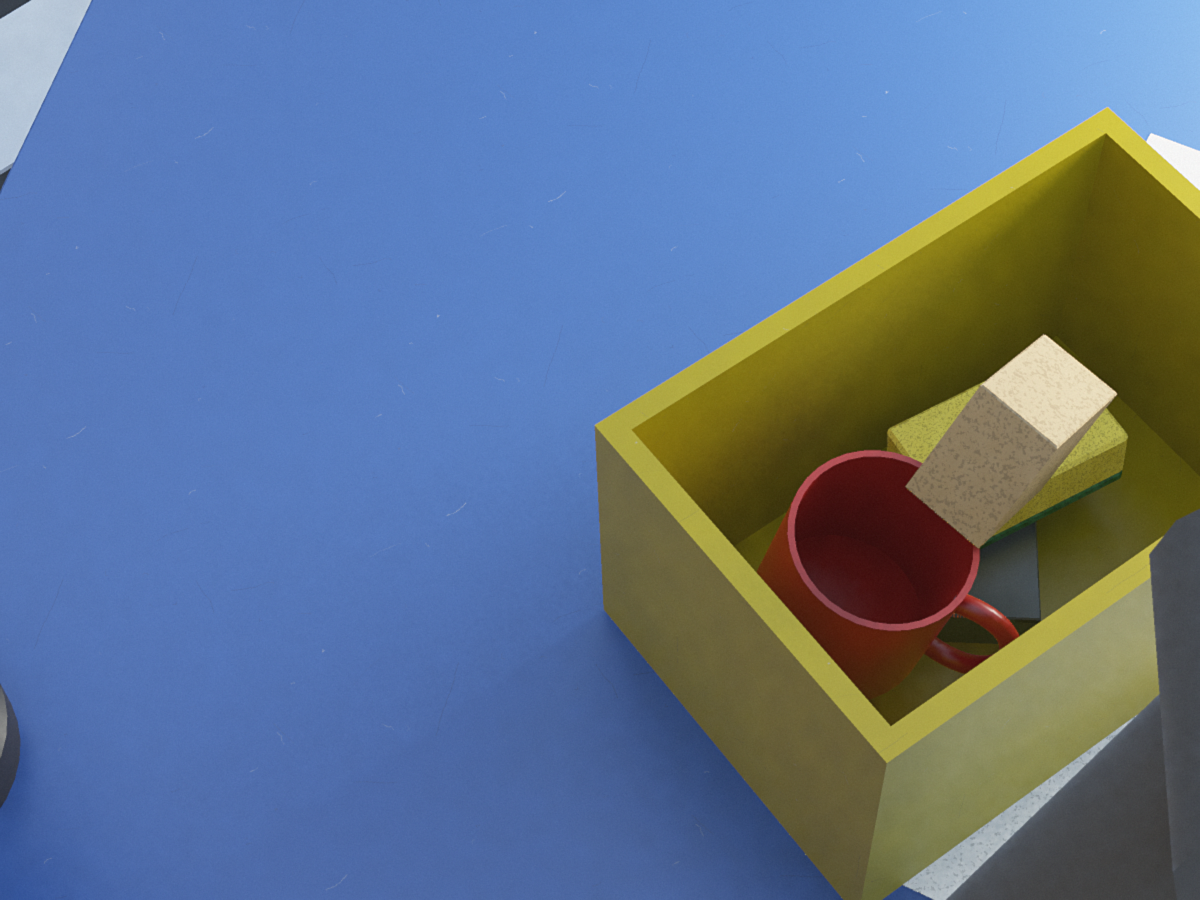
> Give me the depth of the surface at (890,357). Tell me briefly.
The depth of the surface at (890,357) is 114.1 centimetres.
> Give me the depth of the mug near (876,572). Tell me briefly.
The depth of the mug near (876,572) is 113.6 centimetres.
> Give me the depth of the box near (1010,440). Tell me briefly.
The depth of the box near (1010,440) is 100.8 centimetres.
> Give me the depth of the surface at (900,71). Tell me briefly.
The depth of the surface at (900,71) is 135.6 centimetres.
